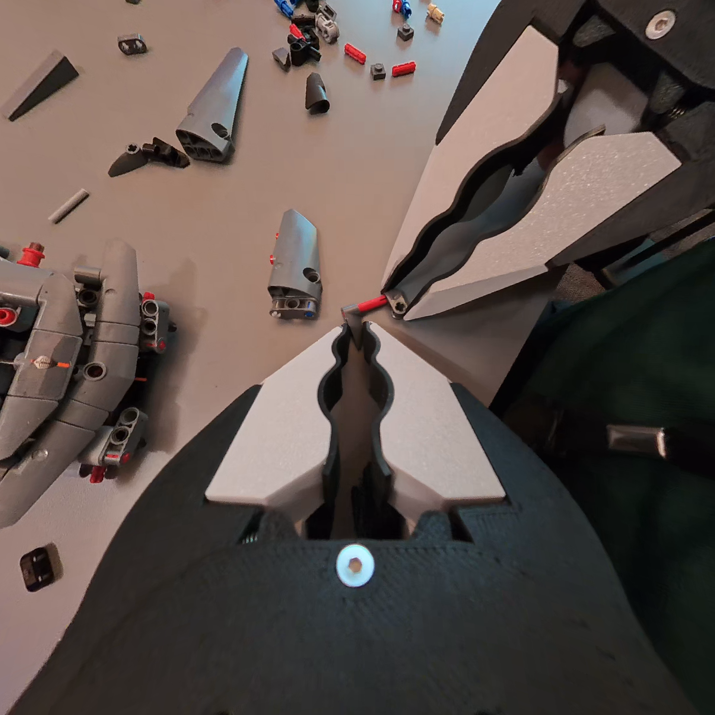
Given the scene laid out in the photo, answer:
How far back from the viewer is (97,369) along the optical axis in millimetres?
122

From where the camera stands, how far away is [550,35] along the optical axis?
9.5 cm

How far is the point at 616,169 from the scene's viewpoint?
0.305 feet

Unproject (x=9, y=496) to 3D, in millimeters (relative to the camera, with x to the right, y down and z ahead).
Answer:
(-117, 47, 101)

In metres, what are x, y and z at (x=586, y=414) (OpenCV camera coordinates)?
(0.089, 0.022, 0.116)

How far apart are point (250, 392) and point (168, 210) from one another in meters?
0.137

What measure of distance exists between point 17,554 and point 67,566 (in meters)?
0.022

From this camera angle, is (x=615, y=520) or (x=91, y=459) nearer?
(x=615, y=520)

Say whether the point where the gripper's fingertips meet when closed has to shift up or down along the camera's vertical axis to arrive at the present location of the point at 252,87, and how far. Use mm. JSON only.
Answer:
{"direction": "up", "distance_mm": 152}

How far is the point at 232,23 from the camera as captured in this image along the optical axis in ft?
0.642

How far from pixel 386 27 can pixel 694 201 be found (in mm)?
226

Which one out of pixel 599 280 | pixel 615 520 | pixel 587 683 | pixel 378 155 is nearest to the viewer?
pixel 587 683

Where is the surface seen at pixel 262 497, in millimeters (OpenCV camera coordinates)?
(-20, 29, 63)

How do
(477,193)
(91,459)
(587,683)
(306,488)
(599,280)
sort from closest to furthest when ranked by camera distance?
(587,683) < (306,488) < (91,459) < (477,193) < (599,280)

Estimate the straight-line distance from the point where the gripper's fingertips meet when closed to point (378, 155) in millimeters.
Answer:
110

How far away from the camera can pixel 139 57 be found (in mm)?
186

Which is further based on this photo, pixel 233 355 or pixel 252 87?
pixel 252 87

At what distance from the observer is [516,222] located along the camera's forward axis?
110 mm

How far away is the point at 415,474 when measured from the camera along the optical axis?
0.067 m

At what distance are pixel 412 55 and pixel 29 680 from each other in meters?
0.373

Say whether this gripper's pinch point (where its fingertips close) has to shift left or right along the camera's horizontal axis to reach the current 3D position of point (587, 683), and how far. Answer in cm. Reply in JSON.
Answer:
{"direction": "right", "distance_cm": 2.9}

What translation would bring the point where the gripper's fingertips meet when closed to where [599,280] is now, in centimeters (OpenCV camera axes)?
(81.8, -24.5, 86.3)

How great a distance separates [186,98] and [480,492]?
25.4 cm

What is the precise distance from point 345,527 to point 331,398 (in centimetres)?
7.1

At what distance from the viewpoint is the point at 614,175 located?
0.307 feet

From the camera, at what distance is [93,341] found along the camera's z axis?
11.9 cm

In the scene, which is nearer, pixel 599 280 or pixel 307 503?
pixel 307 503
